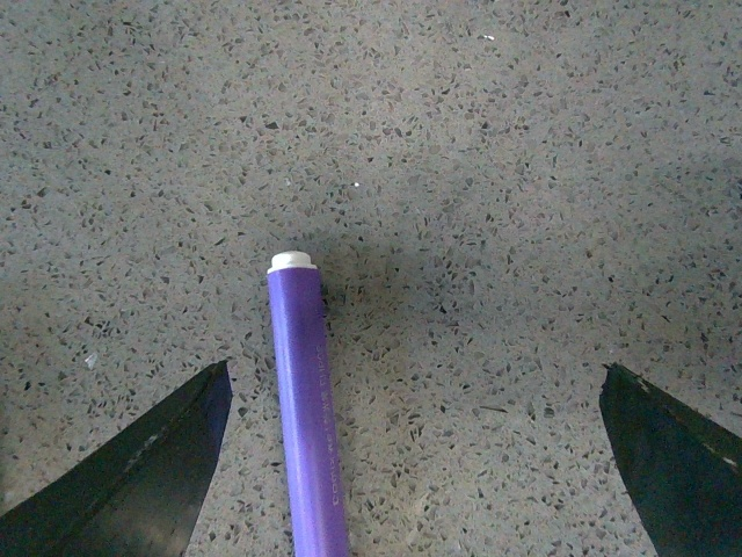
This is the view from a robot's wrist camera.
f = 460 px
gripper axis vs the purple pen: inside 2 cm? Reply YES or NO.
NO
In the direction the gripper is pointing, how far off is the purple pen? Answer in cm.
Close to 2.4 cm.
